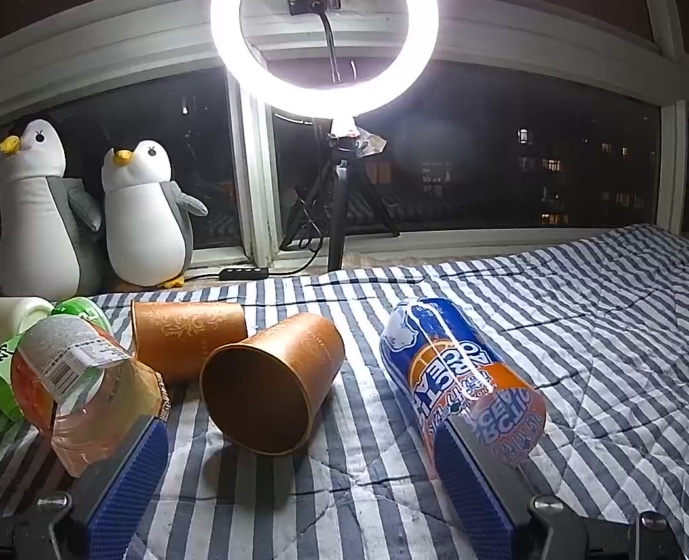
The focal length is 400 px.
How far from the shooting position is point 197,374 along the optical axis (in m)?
0.28

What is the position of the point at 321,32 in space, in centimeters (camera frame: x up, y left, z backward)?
(33.7, 2.2, -47.5)

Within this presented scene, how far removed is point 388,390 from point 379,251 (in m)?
0.34

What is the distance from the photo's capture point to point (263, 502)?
0.612ft

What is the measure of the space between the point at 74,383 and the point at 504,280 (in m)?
0.45

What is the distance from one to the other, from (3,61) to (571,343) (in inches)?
33.42

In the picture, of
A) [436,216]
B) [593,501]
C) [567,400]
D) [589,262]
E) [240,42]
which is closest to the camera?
[593,501]

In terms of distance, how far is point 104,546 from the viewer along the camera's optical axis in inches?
2.39

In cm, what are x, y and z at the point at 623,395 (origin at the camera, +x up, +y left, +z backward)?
(-8.1, -21.5, -24.4)

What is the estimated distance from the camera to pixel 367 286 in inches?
18.07

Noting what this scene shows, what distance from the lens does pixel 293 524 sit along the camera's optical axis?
0.17 m

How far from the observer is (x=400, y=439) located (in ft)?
0.77

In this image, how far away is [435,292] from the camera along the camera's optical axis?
0.44 m

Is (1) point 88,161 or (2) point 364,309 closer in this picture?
(2) point 364,309

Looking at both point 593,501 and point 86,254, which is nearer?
point 593,501

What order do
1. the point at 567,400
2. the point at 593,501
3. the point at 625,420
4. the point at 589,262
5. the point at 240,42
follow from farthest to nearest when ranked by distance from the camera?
the point at 589,262
the point at 240,42
the point at 567,400
the point at 625,420
the point at 593,501

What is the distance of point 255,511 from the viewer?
18.0 centimetres

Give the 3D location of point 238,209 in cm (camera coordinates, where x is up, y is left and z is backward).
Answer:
(11.1, 16.2, -60.6)

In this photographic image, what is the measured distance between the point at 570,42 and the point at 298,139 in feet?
1.67

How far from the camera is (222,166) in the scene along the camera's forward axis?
592 millimetres

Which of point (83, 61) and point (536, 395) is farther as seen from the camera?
point (83, 61)

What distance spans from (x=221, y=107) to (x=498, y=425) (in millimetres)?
569

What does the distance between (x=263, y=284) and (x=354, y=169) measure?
0.20m
